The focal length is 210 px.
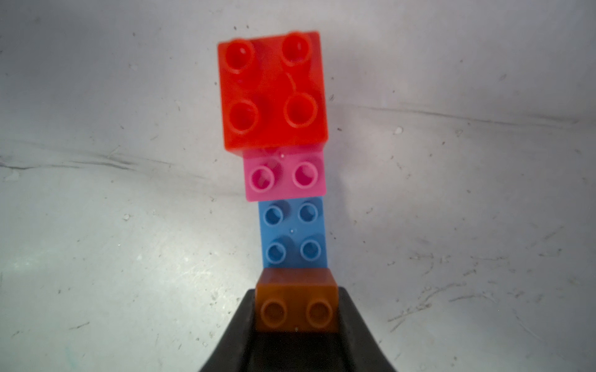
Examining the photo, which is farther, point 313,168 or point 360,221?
point 360,221

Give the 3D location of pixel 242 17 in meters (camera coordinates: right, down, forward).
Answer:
(-0.030, -0.090, 0.122)

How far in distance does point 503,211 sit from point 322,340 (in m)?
0.122

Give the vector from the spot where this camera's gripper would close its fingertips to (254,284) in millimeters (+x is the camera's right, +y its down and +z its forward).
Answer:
(-24, 4, 25)

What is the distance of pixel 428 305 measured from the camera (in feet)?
0.385

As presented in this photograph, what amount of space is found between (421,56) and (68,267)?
0.775 feet

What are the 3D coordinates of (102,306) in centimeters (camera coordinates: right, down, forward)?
(-11.3, 6.9, 12.4)

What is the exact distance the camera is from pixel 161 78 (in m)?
0.124

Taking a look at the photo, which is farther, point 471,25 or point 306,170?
point 471,25

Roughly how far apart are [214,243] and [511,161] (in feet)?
0.567

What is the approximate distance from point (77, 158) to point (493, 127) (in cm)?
24.2

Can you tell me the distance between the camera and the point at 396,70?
0.119 metres

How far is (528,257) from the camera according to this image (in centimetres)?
11.6

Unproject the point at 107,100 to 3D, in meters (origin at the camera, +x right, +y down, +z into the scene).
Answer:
(-0.111, -0.045, 0.125)

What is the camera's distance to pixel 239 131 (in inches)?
2.37

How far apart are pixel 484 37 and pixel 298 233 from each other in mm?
145

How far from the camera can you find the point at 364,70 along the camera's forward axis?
0.392ft

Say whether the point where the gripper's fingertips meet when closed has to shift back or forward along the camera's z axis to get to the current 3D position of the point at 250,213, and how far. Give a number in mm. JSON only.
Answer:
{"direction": "forward", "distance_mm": 26}

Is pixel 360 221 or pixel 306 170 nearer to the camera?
pixel 306 170

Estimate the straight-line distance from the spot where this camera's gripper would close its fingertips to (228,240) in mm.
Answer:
50

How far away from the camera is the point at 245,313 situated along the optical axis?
73 millimetres

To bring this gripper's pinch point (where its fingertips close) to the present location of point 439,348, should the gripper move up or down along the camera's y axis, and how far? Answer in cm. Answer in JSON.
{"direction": "down", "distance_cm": 3.7}

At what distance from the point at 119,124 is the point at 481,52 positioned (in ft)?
0.696

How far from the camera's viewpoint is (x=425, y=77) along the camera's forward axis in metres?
0.118

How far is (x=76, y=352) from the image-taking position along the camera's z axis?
0.124 meters
